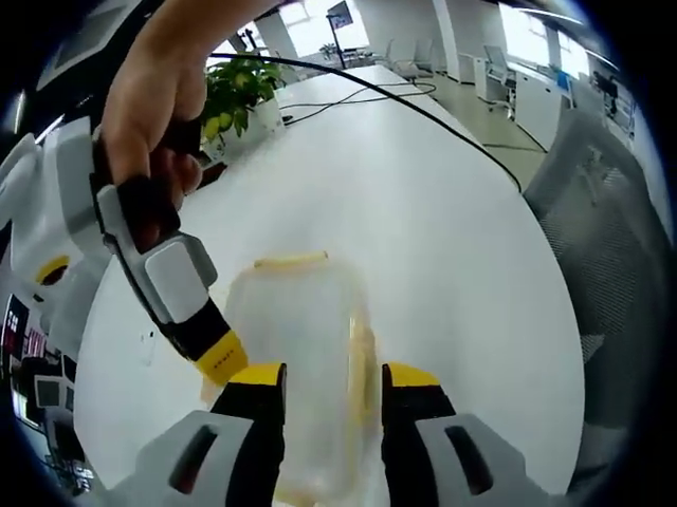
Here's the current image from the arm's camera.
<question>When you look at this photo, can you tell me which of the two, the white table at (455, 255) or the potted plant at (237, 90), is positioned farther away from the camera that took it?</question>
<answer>The potted plant</answer>
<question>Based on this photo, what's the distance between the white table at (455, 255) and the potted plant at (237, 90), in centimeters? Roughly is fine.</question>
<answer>About 59 centimeters</answer>
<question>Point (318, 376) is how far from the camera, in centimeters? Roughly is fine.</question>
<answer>About 18 centimeters</answer>
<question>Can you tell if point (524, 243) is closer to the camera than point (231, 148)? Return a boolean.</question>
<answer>True</answer>
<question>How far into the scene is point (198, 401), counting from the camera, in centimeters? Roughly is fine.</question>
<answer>About 19 centimeters</answer>
